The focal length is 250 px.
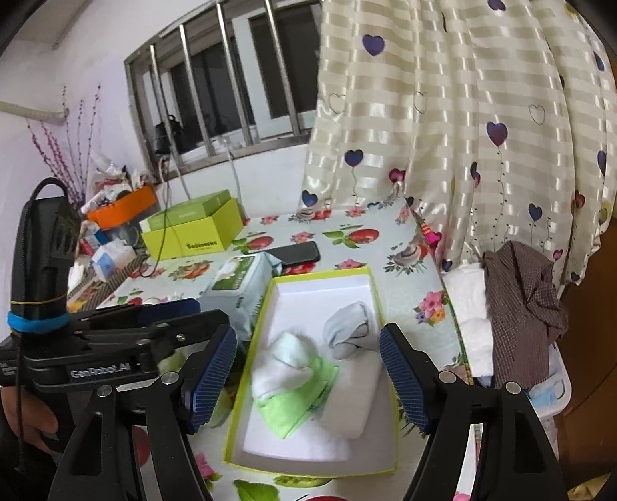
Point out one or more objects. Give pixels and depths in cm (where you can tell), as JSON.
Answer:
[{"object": "green cloth", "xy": [297, 403], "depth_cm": 21.3}, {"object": "white towel", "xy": [347, 403], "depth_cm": 19.5}, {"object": "white rolled cloth", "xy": [281, 361], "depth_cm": 23.2}, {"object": "grey knotted sock", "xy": [349, 327], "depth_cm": 24.1}, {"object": "brown shirt", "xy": [523, 307]}]

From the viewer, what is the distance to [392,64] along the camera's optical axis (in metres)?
0.38

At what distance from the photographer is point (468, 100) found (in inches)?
14.00

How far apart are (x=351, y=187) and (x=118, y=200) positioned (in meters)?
0.72

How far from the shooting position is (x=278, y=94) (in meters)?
0.61

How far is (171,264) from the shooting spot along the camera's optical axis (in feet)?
1.94

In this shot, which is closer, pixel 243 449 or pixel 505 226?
pixel 243 449

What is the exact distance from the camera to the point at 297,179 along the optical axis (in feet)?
2.13

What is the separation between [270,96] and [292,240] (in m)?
0.44

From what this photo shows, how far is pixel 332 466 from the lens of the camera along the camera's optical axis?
156 mm

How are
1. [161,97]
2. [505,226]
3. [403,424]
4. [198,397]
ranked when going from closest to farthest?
[198,397], [403,424], [505,226], [161,97]

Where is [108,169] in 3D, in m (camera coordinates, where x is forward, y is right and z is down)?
(0.636, -0.718, -0.306)

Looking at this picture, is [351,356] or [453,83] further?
[453,83]

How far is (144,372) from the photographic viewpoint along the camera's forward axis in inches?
3.49

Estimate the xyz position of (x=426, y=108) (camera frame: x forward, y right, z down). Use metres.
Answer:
(0.431, 0.257, -0.314)

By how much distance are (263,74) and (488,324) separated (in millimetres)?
864

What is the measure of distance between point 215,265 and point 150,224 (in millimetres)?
253

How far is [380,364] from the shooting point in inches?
9.21
